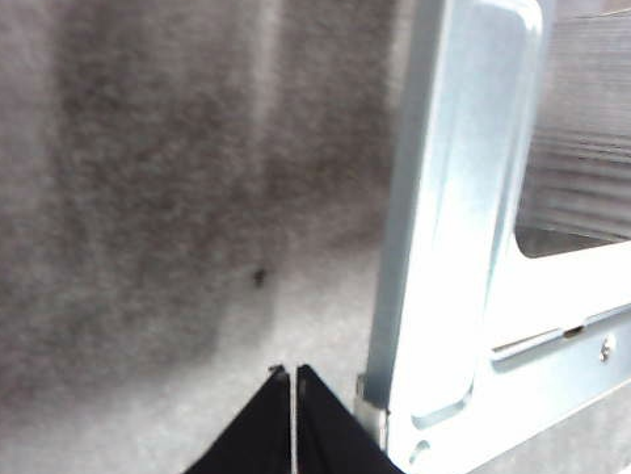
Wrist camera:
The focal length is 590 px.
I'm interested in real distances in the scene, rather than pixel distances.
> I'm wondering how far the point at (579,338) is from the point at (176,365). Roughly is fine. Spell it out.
nine centimetres
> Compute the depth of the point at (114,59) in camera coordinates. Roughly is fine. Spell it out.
ten centimetres
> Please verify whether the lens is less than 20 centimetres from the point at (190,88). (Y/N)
Y
